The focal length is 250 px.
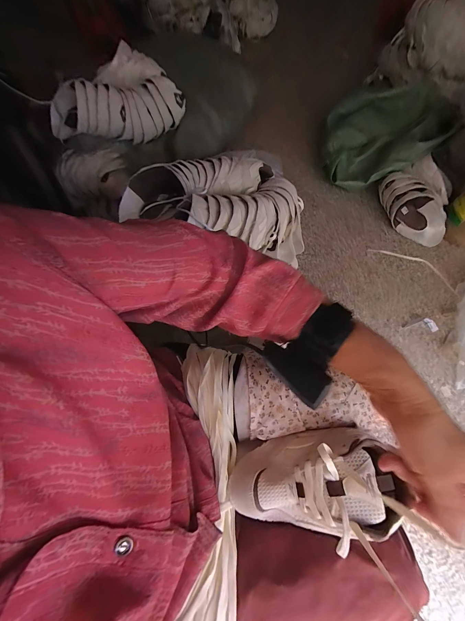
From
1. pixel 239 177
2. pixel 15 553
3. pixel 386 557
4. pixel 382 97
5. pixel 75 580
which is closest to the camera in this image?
pixel 15 553

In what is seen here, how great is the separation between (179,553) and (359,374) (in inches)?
9.29

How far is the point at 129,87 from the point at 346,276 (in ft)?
2.920

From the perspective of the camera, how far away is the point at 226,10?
3.639 feet

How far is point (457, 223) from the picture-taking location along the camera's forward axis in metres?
0.943

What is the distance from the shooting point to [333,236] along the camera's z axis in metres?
0.998

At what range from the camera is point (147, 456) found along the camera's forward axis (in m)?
0.218

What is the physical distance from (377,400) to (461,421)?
0.836m

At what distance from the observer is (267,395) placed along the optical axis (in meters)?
0.359

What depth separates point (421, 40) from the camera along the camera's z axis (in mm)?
1076

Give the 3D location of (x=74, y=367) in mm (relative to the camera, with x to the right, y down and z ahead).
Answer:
(-117, 42, 186)

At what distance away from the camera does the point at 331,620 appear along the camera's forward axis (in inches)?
10.96

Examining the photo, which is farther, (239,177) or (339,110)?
(339,110)

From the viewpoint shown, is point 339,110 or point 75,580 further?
point 339,110

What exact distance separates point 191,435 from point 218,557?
0.136 metres

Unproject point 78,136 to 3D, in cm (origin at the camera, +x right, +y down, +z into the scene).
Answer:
(-45.3, -51.2, 74.0)

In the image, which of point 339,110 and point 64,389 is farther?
point 339,110

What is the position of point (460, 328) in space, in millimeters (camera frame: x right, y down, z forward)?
(789, 62, 869)

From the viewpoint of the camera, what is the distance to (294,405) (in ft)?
1.143

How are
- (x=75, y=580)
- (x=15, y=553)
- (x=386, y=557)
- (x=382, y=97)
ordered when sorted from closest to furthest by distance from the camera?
(x=15, y=553) → (x=75, y=580) → (x=386, y=557) → (x=382, y=97)

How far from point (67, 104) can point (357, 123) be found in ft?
3.415

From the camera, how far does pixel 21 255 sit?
14.2cm

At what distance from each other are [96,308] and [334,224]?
103.7cm
